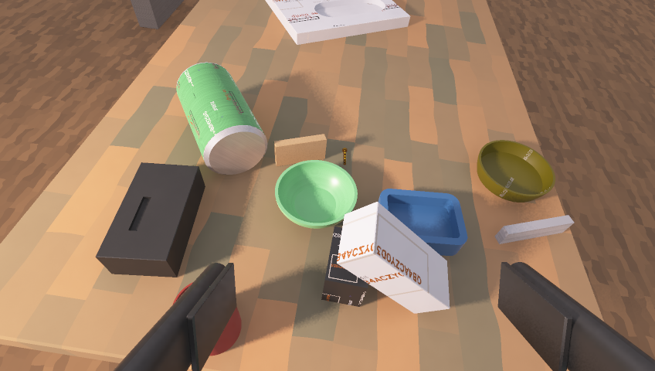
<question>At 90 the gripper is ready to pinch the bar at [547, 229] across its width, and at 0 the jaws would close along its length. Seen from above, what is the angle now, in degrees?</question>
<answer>~13°</answer>
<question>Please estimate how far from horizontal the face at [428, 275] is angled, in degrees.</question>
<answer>~42°</answer>
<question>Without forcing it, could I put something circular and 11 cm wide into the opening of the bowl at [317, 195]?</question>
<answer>No</answer>
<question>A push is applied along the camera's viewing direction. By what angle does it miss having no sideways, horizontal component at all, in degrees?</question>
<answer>~39°</answer>
